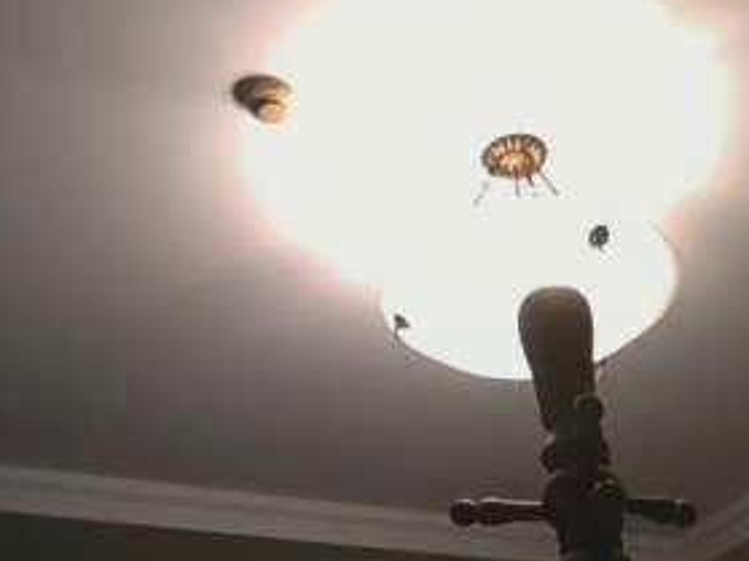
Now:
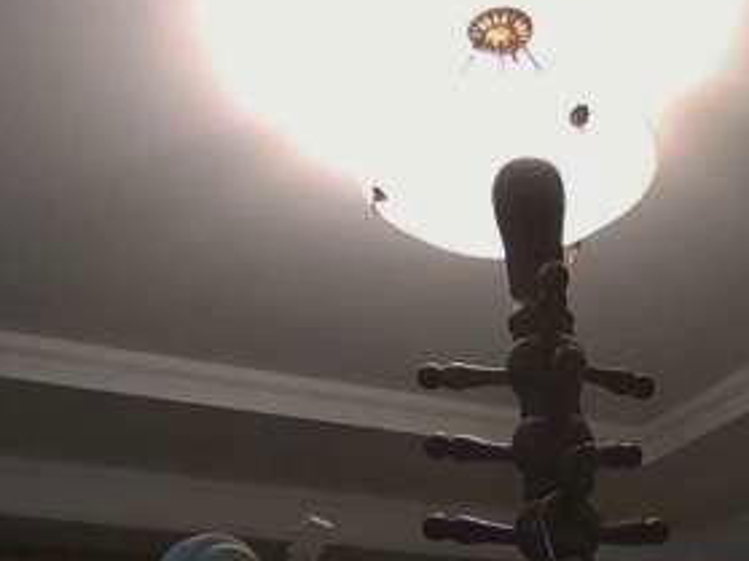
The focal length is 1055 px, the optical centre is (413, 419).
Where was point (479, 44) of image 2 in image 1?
[494, 170]
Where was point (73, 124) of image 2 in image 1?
[98, 264]
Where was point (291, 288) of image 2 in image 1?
[316, 415]
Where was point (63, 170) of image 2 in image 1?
[88, 309]
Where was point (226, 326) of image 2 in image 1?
[253, 454]
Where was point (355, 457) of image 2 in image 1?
out of view
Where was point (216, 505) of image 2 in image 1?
out of view
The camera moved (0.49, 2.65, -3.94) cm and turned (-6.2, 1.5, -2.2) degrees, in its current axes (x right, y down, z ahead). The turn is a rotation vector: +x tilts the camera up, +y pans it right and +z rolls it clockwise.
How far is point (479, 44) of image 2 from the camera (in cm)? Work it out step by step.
Same point in image 1: (494, 170)
Lens distortion: small
Without the rotation = (494, 170) rotated by (6.2, -1.5, 2.2) degrees = (480, 49)
Disparity in y = 49 − 44 = 5 px, too small to triangulate
Depth by eye ≈ 220.5 cm
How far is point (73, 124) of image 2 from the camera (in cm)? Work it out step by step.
Same point in image 1: (98, 264)
Lens distortion: small
Without the rotation = (98, 264) rotated by (6.2, -1.5, 2.2) degrees = (69, 130)
Disparity in y = 130 − 124 = 6 px, too small to triangulate
Depth by eye ≈ 248.1 cm
